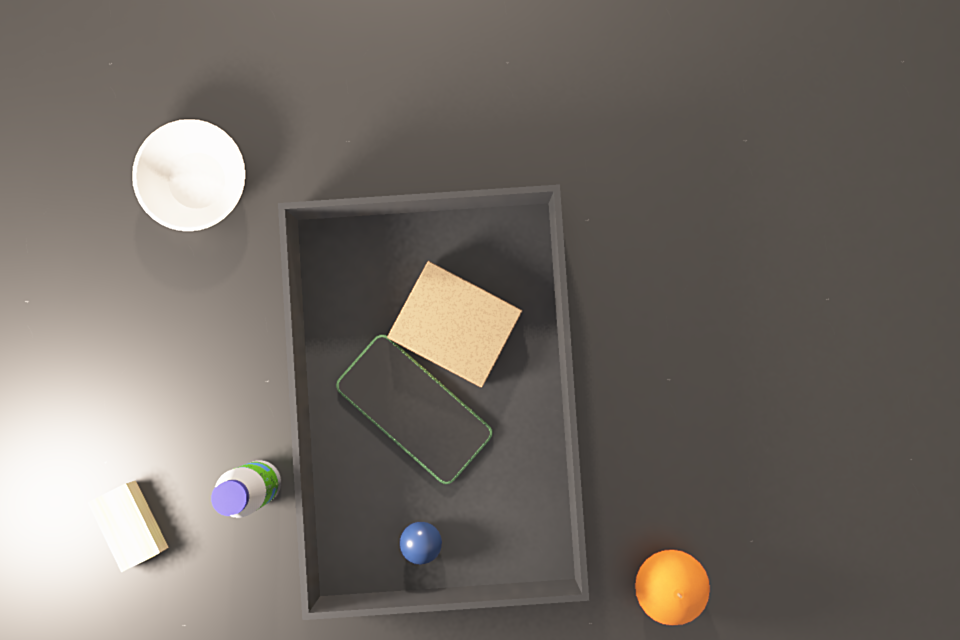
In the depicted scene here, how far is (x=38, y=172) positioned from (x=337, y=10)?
13.28 inches

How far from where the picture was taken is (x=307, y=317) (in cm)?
105.1

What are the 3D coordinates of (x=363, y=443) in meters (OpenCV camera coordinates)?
(-0.114, 0.121, 1.045)

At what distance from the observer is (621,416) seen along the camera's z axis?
1.050 meters

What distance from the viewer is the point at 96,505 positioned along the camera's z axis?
3.330 ft

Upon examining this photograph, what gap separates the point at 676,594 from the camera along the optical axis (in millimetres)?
980

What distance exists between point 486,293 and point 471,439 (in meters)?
0.143

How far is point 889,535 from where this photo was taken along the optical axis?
1046 mm

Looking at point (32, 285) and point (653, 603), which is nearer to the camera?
point (653, 603)

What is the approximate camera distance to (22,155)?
1.060m

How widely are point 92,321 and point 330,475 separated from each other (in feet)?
0.917

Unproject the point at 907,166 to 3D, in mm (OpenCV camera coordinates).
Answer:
(425, -153, 1063)

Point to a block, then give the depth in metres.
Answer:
(128, 525), 1.014 metres

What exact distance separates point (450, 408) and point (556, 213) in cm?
21.6

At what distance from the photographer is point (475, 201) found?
1.014 meters

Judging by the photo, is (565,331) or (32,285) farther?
(32,285)

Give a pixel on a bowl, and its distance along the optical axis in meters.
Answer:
[188,175], 1.056 meters

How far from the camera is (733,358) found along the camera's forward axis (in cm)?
105.3
